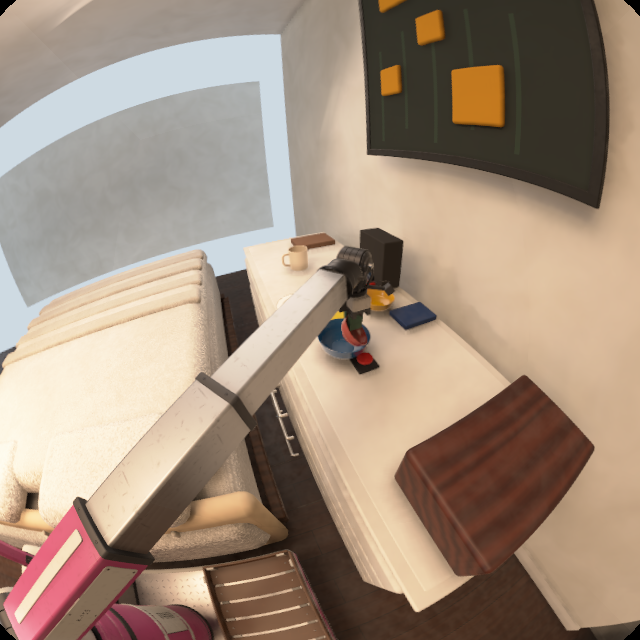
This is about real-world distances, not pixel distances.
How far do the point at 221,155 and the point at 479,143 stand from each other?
4260 millimetres

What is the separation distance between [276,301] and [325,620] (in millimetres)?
1235

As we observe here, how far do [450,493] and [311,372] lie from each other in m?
0.472

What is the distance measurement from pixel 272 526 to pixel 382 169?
1.542m

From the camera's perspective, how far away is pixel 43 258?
2.924m

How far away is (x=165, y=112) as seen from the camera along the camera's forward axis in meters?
2.758

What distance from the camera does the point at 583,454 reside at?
282 mm

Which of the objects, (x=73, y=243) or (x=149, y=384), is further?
(x=73, y=243)

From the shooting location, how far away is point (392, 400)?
0.615 metres

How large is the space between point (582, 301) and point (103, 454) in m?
1.377

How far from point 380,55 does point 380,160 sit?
0.520 meters

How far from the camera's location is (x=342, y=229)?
5.644 ft

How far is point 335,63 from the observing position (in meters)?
1.054

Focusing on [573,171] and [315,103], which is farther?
[315,103]

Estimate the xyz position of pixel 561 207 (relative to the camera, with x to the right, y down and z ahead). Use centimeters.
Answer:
(61.0, -28.4, 43.1)

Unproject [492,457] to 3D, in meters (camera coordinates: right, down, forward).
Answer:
(0.289, 0.231, 0.339)

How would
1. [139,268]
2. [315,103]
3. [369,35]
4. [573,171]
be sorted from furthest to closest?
1. [139,268]
2. [315,103]
3. [369,35]
4. [573,171]

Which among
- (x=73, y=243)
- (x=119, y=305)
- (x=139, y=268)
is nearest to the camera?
(x=119, y=305)

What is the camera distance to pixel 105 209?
316.8cm

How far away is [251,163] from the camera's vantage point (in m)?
3.812

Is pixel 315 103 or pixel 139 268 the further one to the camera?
pixel 139 268

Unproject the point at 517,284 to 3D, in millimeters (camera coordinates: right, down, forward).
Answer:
(597, -107, 646)

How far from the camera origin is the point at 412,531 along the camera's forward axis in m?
0.358
